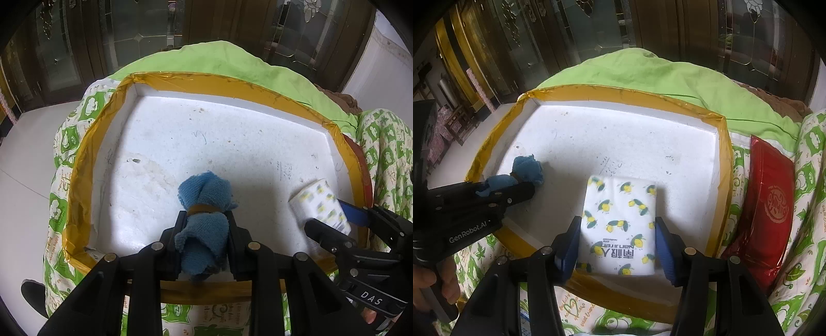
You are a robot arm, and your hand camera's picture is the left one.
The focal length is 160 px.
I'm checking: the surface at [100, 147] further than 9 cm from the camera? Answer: Yes
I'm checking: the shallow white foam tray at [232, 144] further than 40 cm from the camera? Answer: No
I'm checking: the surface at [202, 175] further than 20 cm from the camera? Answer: No
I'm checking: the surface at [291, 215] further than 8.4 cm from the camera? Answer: Yes
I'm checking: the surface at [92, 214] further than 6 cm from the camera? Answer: Yes
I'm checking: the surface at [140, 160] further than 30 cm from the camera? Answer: No
